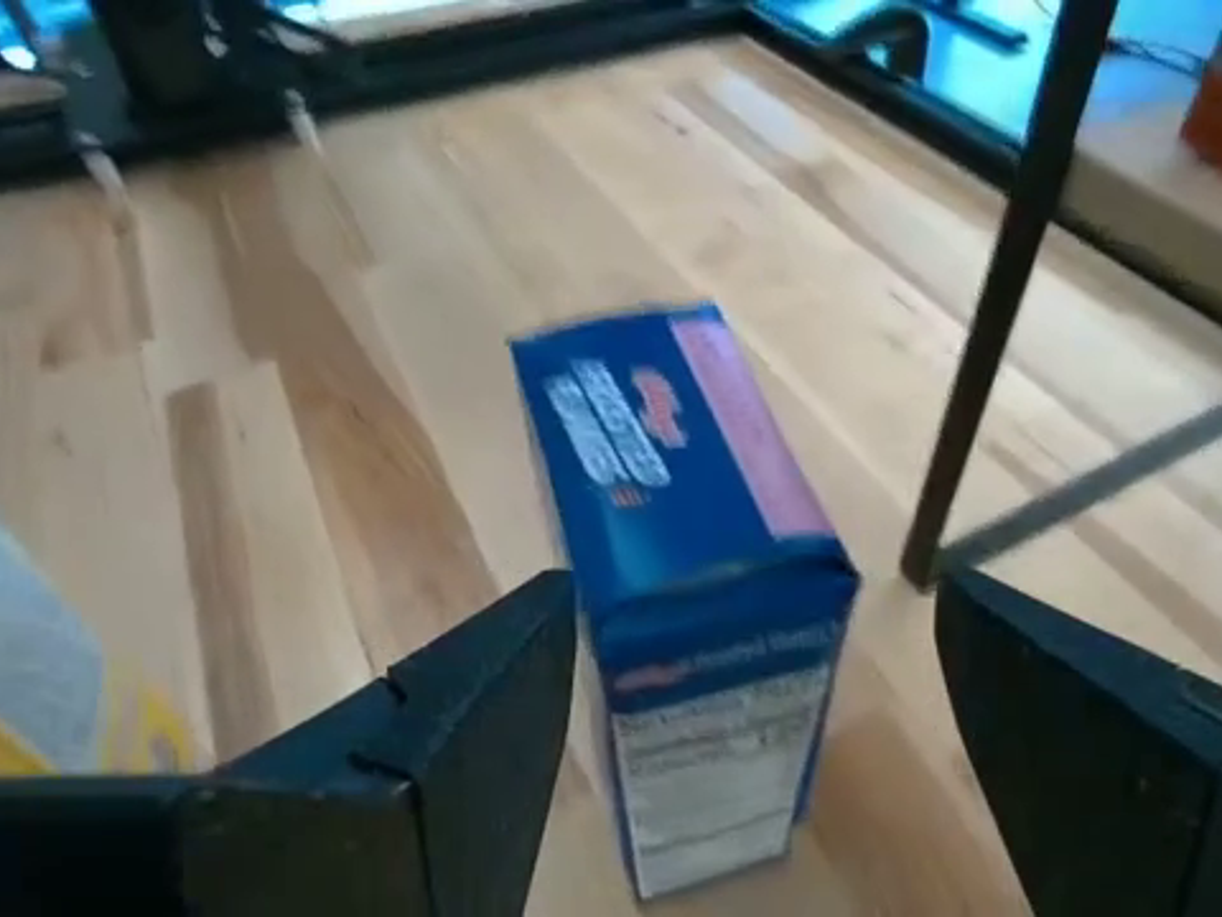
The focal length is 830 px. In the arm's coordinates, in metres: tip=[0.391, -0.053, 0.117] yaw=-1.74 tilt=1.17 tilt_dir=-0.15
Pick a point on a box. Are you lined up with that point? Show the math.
Box: at (693, 574)
Spot straight below the gripper: (765, 644)
Gap right in the image ≈ -0.010 m
Gap up in the image ≈ 0.006 m
Image right, in the arm's axes = (cos(yaw), sin(yaw)) = (cos(-1.74), sin(-1.74)) = (-0.168, -0.986)
Image up, in the arm's axes = (-sin(yaw), cos(yaw)) = (0.986, -0.168)
Move = gap right × image right + gap up × image up = -0.010 × (-0.168, -0.986) + 0.006 × (0.986, -0.168) = (0.008, 0.009) m
Target = tip + move = (0.391, -0.053) + (0.008, 0.009) = (0.399, -0.044) m
Distance to move = √(0.008² + 0.009²) = 0.012 m
Lined up (within 0.02 m)? 0.012 < 0.02, so yes
